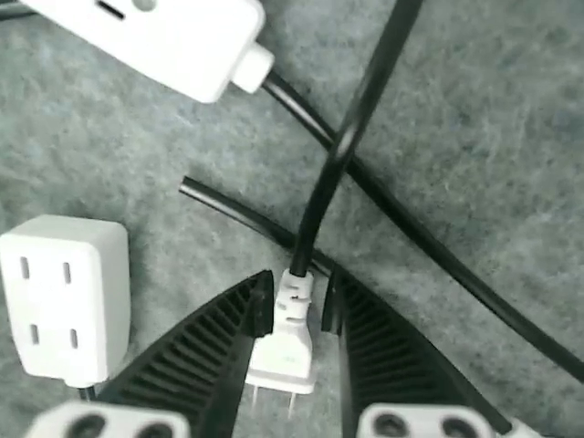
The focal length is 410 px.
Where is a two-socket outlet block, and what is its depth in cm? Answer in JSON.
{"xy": [64, 293], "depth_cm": 11.7}
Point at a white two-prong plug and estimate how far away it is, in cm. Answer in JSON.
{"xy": [281, 352], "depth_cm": 13.1}
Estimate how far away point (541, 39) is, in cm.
11.0
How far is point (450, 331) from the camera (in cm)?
13.5
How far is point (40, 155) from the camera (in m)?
0.128
